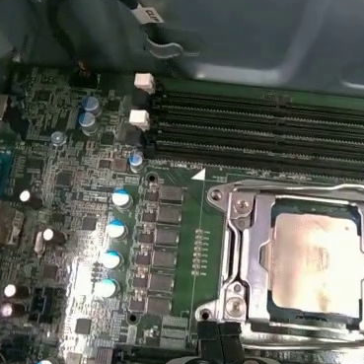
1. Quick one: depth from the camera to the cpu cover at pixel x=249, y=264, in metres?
around 0.175 metres
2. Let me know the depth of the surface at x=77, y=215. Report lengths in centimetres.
around 18.7 centimetres
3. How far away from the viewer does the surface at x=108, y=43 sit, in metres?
around 0.190 metres
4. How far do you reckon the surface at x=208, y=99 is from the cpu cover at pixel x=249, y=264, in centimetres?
around 8.7 centimetres
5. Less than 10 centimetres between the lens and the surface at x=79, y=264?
no
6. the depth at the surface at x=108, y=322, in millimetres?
around 173 millimetres
